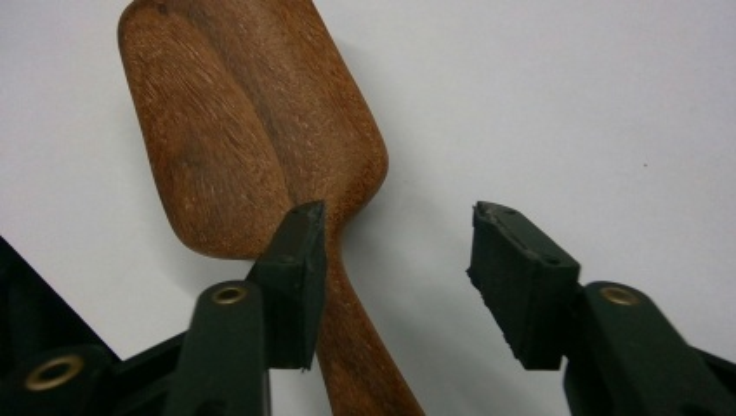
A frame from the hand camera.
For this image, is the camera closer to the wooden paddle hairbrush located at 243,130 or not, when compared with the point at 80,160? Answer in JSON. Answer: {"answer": true}
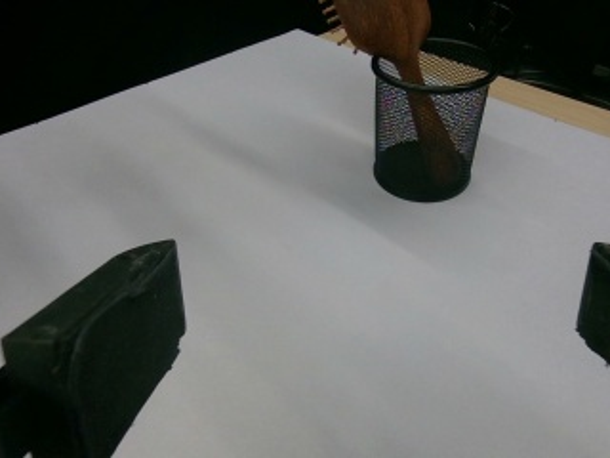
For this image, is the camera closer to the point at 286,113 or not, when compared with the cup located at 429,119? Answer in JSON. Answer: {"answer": false}
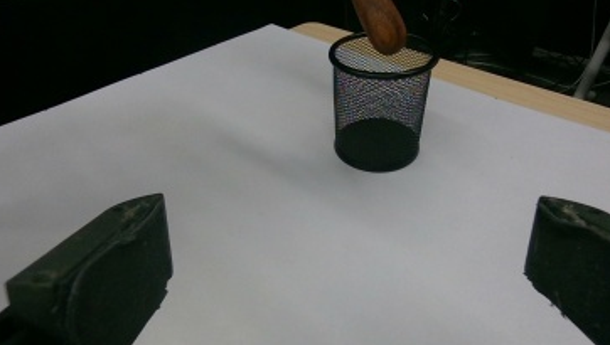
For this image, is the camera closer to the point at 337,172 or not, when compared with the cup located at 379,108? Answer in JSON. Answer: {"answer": false}
